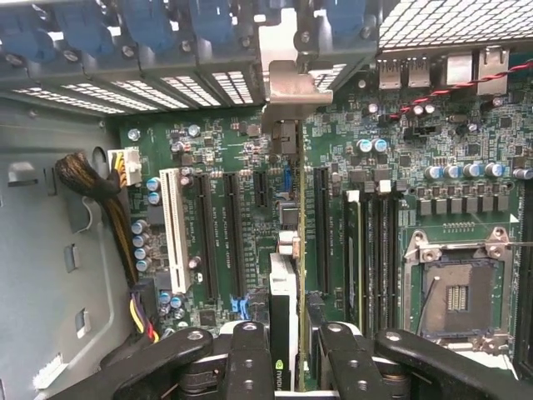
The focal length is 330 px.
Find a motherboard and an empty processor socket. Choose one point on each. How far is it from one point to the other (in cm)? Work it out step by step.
Motherboard: pixel (224, 158), depth ≈ 22.7 cm
Empty processor socket: pixel (454, 296), depth ≈ 23.5 cm
Difference across the image ≈ 19.2 cm
Depth difference = 23.5 - 22.7 = 0.8 cm
Total distance = √(difference across the image² + depth difference²) = √(19.2² + 0.8²) = 19.2 cm
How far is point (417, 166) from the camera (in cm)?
22.3
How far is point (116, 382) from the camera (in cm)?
7.7
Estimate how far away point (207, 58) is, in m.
0.11
